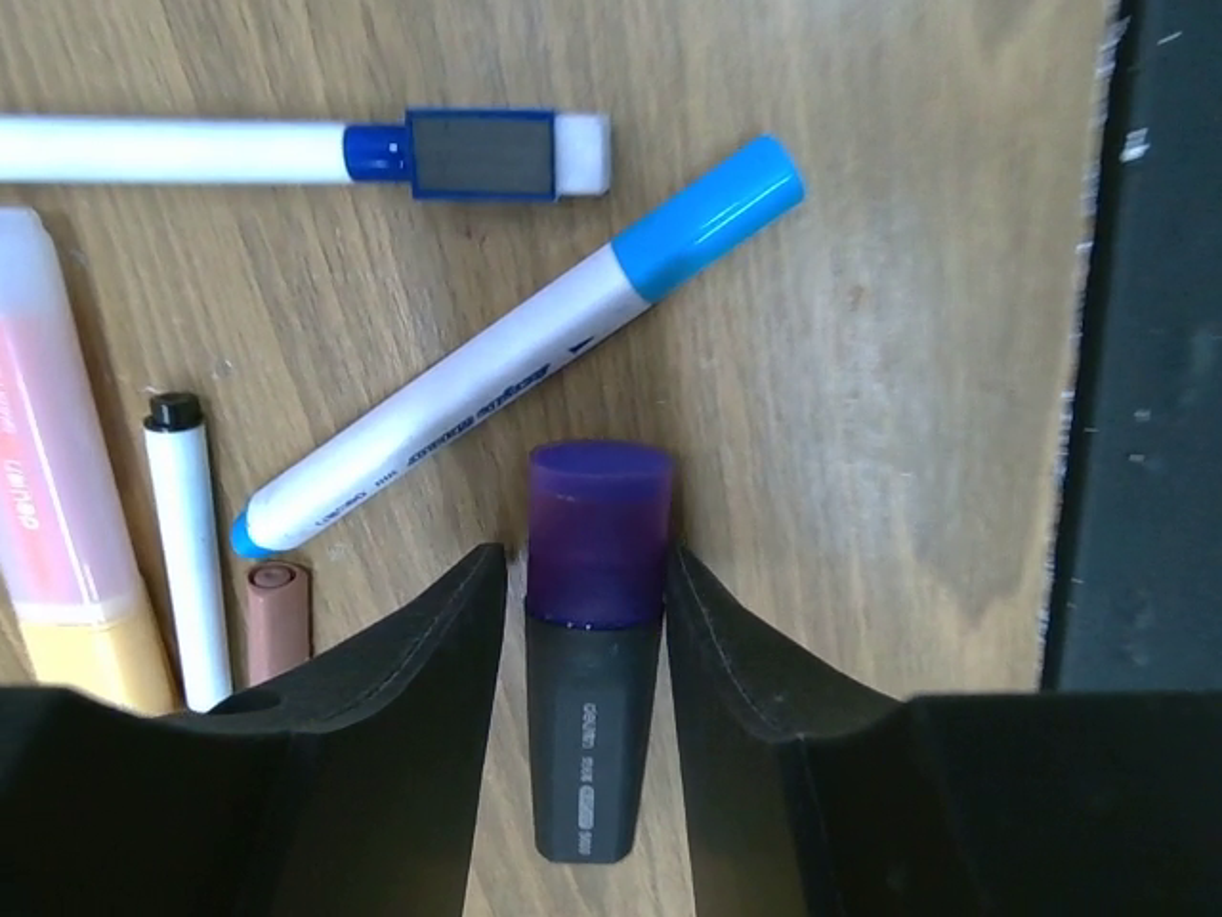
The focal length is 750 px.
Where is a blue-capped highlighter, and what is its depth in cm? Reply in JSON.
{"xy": [728, 205], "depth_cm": 11.5}
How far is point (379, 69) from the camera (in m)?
0.117
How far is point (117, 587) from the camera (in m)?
0.148
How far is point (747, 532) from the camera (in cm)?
15.0
